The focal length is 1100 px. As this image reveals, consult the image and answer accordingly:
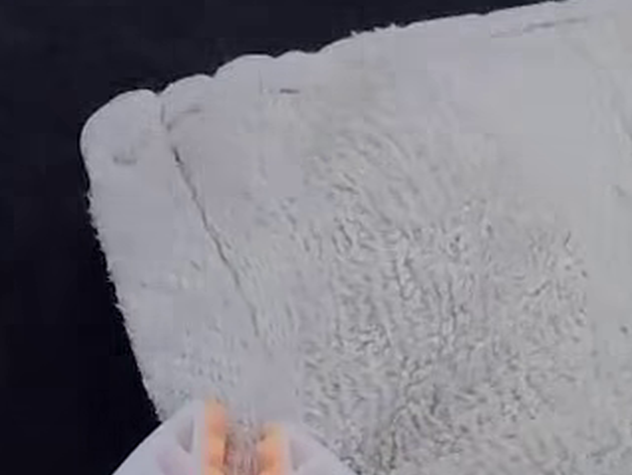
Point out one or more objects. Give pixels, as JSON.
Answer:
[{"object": "towel", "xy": [483, 291]}]

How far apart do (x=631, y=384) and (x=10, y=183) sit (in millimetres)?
104

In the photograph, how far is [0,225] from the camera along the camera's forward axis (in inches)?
6.85

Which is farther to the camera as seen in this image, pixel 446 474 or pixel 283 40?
pixel 283 40

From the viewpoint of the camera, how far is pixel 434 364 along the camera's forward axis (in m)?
0.14

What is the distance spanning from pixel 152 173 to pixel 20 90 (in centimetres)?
5.1

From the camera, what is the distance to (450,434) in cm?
13.5

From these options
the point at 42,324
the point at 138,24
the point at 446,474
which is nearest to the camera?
the point at 446,474

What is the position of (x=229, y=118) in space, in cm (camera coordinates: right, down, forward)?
(-1.2, -1.6, 15.0)

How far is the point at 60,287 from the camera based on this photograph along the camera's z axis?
17.1cm

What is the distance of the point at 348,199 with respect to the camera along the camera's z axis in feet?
0.48

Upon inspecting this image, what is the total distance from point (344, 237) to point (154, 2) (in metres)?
0.07

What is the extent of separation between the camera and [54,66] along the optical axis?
18.7 centimetres

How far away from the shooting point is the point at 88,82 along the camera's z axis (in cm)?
18.7

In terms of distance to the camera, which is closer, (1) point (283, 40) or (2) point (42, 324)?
(2) point (42, 324)

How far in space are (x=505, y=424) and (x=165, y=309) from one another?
0.151 feet

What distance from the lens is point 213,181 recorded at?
146 mm

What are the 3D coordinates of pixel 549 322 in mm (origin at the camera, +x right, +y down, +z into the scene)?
(32, 11, 145)
